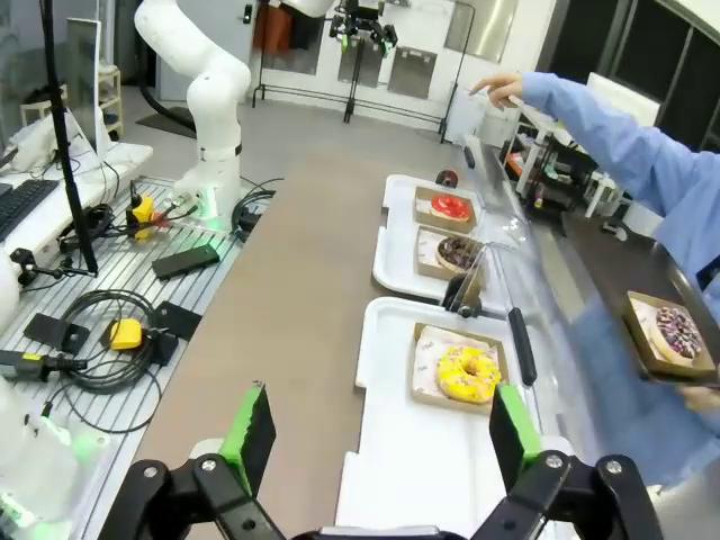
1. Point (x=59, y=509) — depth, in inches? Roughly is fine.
16
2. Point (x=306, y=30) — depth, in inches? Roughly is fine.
143
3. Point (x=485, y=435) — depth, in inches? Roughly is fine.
20
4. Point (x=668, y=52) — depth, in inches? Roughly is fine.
116
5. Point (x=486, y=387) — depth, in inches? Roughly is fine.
21
